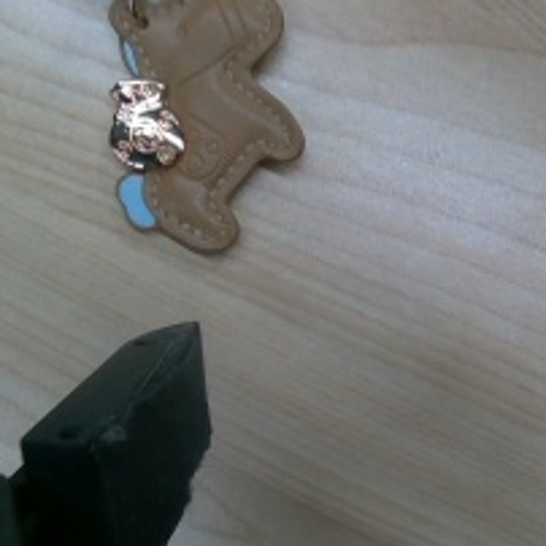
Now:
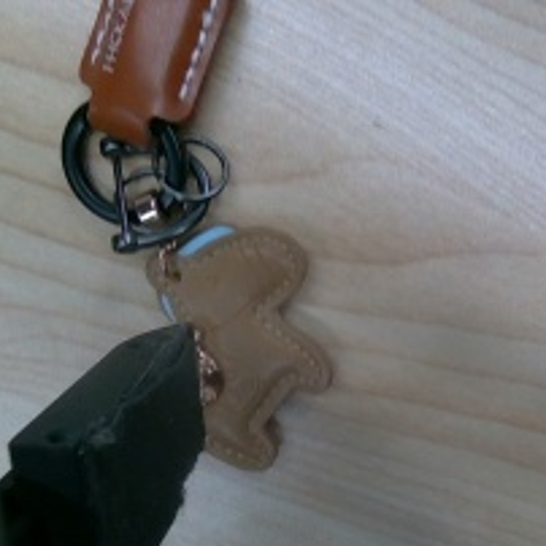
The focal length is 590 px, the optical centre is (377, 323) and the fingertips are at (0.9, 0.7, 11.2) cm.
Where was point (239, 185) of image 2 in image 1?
out of view
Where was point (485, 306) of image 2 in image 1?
[461, 97]
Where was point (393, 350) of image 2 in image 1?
[365, 135]
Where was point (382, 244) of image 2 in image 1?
[361, 23]
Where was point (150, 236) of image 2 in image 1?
out of view
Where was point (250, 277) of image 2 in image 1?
[223, 28]
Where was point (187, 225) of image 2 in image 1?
out of view
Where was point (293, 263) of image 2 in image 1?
[269, 19]
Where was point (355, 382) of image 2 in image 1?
[324, 166]
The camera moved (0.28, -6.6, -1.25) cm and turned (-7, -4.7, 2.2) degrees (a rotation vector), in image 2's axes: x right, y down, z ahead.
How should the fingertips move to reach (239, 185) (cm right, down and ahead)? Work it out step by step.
Same point in image 1: out of view, so can't triangulate
Depth by eye ~ 13.2 cm
Right of the camera = (x - centre x) * depth / focal length = (239 - 377) * 13.2 / 590 = -3.1 cm
Down from the camera = (y - centre y) * depth / focal length = (185 - 323) * 13.2 / 590 = -3.1 cm
From the fingertips = (right, down, depth) - fingertips = (-3.1, -3.1, 13.2) - (0.9, 0.7, 11.2) = (-4.0, -3.8, 2.0) cm
Is that point where the fingertips would close? no
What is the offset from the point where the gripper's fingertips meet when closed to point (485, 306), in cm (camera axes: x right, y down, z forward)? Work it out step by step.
Same point in image 1: (461, 97)
Lens distortion: small
Corrected for the turn = (461, 97) rotated by (7, 4.7, -2.2) degrees = (507, 1)
Disparity in y = 1 - 306 = -305 px
Pixels from centre = 1 - 323 = -322 px
Depth = (focal length * move down - pixels from centre * move ahead) / disparity = (590 * (-6.6) - (-322) * (-1.25)) / (-305) = (-3894 - 402.5) / (-305) = -4296.5 / (-305) = 14.1 cm
Right of the camera = (x - centre x) * depth / focal length = (485 - 377) * 14.1 / 590 = 2.6 cm
Down from the camera = (y - centre y) * depth / focal length = (306 - 323) * 14.1 / 590 = -0.4 cm
From the fingertips = (right, down, depth) - fingertips = (2.6, -0.4, 14.1) - (0.9, 0.7, 11.2) = (1.7, -1.1, 2.9) cm
Is that point where the fingertips would close? no
